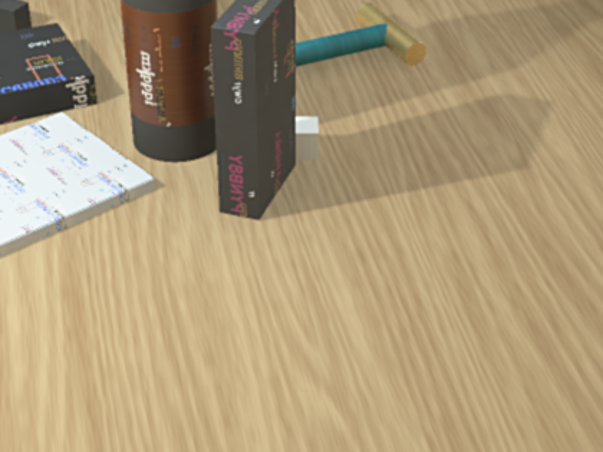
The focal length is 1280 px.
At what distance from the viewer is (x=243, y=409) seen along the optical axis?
3.109 ft

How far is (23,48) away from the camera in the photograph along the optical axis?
4.408ft

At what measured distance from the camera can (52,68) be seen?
1308 millimetres

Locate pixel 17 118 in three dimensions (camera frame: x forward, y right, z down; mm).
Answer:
(1287, -282, -107)

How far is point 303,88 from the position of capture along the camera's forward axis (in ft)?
4.418

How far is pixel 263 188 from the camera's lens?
3.744 feet

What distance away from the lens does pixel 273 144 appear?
3.754 ft

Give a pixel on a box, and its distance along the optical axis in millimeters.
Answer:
[254,96], 1075 millimeters

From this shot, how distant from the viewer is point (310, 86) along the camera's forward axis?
4.426 ft

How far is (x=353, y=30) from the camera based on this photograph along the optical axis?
1.399 meters

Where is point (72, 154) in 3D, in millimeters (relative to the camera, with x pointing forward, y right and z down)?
(1216, -216, -68)

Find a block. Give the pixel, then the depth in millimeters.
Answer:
(306, 138), 1217 millimeters
